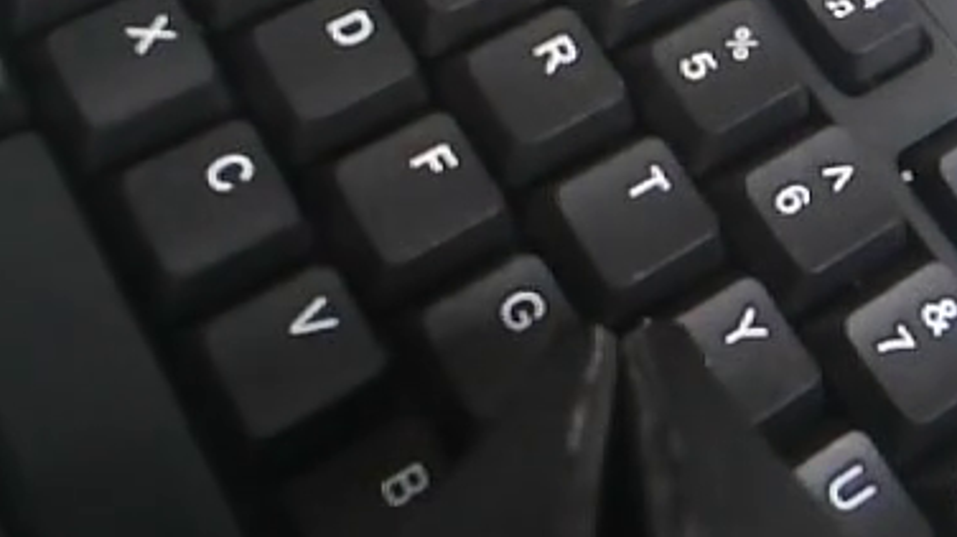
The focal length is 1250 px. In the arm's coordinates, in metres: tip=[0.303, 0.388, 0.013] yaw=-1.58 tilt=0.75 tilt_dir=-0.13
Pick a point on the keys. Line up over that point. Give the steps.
Keys: at (347, 52)
Going straight down, the gripper lands at: (611, 489)
Offset right in the picture ≈ -0.029 m
Offset up in the picture ≈ 0.047 m
Picture right, in the arm's axes = (cos(yaw), sin(yaw)) = (cos(-1.58), sin(-1.58)) = (-0.009, -1.000)
Picture up, in the arm's axes = (-sin(yaw), cos(yaw)) = (1.000, -0.009)
Move = offset right * picture right + offset up * picture up = -0.029 * (-0.009, -1.000) + 0.047 * (1.000, -0.009) = (0.047, 0.029) m
Target = tip + move = (0.303, 0.388) + (0.047, 0.029) = (0.350, 0.417) m
Distance to move = sqrt(0.047^2 + 0.029^2) = 0.055 m
Lined up already (within 0.02 m)? 0.055 >= 0.02, so no
